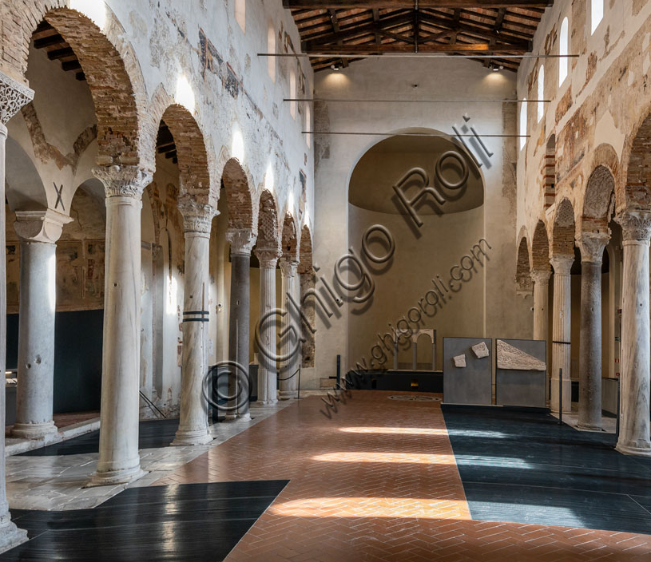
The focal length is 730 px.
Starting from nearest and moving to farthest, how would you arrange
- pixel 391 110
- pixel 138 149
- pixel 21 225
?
pixel 138 149 → pixel 21 225 → pixel 391 110

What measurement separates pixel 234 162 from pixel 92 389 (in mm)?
7217

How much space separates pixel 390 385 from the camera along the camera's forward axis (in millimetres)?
22558

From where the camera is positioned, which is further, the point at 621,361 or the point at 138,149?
the point at 621,361

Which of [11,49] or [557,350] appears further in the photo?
[557,350]

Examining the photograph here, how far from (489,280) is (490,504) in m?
15.8

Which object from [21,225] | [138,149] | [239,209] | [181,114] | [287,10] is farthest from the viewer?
[287,10]

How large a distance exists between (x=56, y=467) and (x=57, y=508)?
235 cm

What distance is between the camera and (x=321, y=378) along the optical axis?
22.5 m

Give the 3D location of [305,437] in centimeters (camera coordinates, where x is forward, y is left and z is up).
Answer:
(1217, 33, -258)

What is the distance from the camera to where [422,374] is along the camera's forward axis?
2227 cm

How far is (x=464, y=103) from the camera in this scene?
74.8ft

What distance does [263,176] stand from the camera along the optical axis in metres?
15.1

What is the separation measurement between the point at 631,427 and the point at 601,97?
5.38 m

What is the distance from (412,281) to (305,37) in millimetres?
10965

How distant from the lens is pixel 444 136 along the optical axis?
22.9m

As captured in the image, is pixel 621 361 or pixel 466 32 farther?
pixel 466 32

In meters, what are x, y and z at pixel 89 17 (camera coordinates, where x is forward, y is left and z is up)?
(6.97, 2.25, 2.52)

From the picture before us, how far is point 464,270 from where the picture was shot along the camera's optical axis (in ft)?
88.4

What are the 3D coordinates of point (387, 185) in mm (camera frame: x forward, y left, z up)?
(28570, -2417, 3750)

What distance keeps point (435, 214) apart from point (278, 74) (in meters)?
12.8

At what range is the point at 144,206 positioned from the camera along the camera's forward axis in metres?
17.5

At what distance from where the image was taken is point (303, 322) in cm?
2221
